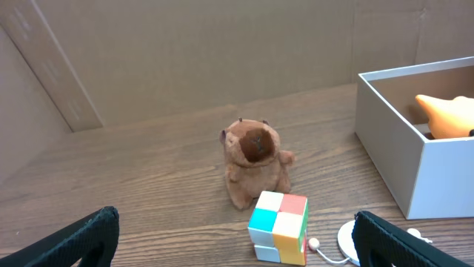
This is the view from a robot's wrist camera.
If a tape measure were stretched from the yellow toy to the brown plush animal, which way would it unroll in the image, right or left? left
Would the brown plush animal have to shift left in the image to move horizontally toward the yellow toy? no
